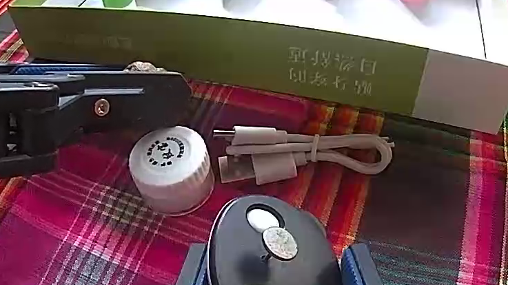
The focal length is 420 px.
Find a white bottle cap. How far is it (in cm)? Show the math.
Position in the image: (171, 167)
Edge pixels: (160, 129), (182, 213)
Span in pixels = √((182 - 160)² + (213 - 129)²) = 87 px
True span ≈ 3.0 cm
Distance from the camera = focal length × true span / span in pixels = 420 × 3.0 / 87 = 14.5 cm
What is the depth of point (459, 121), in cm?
15.8
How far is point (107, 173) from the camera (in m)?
0.156
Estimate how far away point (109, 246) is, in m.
0.136
